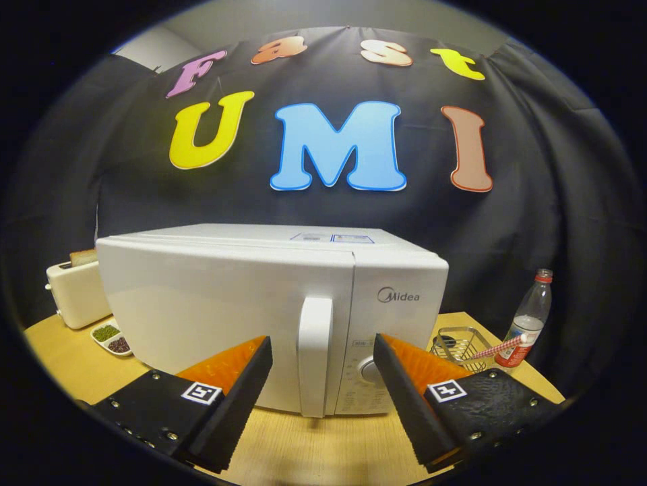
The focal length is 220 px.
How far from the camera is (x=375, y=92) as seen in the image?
0.472 m

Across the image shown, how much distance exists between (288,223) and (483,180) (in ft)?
1.728

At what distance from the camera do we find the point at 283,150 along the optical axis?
1.720 feet

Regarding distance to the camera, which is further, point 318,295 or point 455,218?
point 455,218

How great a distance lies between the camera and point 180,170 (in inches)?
21.87

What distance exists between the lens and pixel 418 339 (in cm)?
14.4

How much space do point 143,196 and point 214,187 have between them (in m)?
0.324

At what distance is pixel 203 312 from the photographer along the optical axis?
0.153m

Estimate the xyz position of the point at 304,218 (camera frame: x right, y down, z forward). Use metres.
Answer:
(-0.045, -0.069, 0.533)

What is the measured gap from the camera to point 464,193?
45.8 centimetres

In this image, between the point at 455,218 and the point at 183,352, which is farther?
the point at 455,218

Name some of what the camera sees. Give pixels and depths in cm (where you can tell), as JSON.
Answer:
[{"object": "wooden table", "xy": [306, 445]}, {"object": "wire basket", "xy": [461, 344]}, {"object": "white microwave", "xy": [225, 304], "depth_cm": 14.9}, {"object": "plastic bottle", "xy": [528, 320]}, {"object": "round knob", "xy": [370, 370], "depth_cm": 14.7}, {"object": "white toaster", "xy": [77, 293]}]

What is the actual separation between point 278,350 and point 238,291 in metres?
0.064

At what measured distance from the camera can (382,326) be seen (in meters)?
0.143

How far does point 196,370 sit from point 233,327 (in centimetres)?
6.9

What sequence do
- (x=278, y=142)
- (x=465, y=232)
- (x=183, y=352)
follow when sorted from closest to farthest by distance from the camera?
1. (x=183, y=352)
2. (x=465, y=232)
3. (x=278, y=142)

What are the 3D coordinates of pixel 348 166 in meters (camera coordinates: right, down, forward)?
(0.060, -0.213, 0.504)

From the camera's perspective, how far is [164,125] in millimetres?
547
